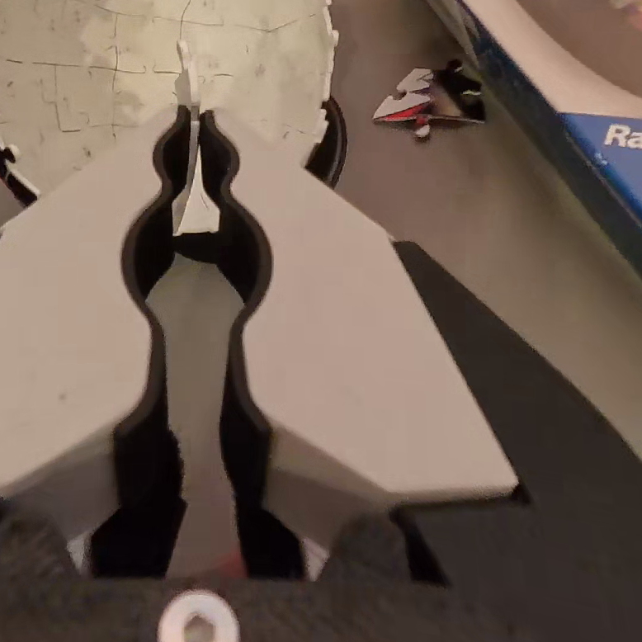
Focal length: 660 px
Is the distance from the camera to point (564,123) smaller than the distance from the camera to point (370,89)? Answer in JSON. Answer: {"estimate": true}
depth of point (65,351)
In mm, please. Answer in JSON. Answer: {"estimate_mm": 76}
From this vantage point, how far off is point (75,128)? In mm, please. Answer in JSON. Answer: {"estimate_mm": 184}
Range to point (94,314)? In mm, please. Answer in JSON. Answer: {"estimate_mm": 80}
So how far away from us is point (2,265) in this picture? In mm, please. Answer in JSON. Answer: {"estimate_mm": 83}
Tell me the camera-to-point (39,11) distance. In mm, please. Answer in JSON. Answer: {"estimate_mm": 170}
